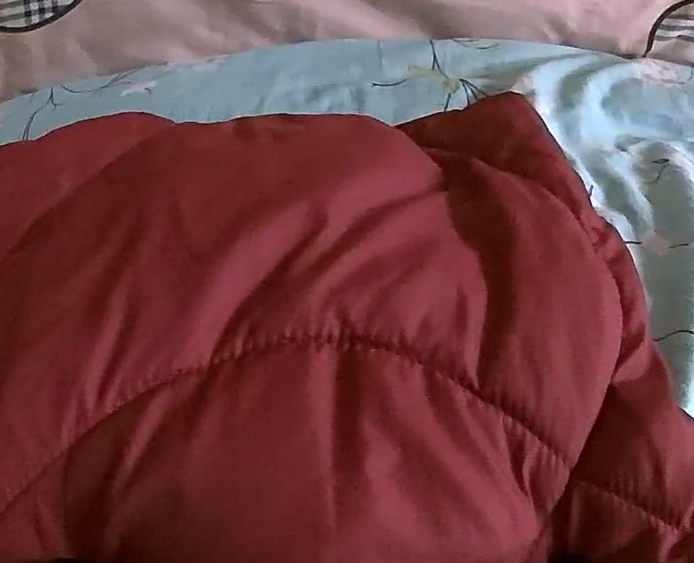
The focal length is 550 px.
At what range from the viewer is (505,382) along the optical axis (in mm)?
109

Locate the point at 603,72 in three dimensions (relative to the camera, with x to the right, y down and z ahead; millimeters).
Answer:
(197, -173, 379)

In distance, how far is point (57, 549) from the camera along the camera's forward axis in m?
0.096

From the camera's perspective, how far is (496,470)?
0.329ft

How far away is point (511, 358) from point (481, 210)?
0.155 feet

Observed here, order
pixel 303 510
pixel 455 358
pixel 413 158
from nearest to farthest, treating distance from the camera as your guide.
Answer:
pixel 303 510 < pixel 455 358 < pixel 413 158

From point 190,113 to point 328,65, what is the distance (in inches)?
4.32

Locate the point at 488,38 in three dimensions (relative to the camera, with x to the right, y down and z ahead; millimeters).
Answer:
(118, -209, 425)

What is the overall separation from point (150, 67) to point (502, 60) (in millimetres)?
281

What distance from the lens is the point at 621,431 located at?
0.108m

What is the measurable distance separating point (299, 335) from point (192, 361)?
0.077 ft

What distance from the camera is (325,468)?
9.7 cm

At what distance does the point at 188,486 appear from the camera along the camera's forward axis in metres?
0.095

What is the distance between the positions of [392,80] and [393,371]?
328mm

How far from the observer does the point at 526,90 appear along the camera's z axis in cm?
34.9

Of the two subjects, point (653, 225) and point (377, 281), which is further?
point (653, 225)

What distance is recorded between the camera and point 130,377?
11.1 cm

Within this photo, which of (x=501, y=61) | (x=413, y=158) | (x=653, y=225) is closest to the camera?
(x=413, y=158)

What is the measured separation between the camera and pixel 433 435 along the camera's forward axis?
0.335 ft

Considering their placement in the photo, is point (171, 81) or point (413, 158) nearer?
point (413, 158)

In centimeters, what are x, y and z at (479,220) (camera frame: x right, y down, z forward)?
(3.4, -1.7, 14.1)

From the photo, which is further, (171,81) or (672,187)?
(171,81)
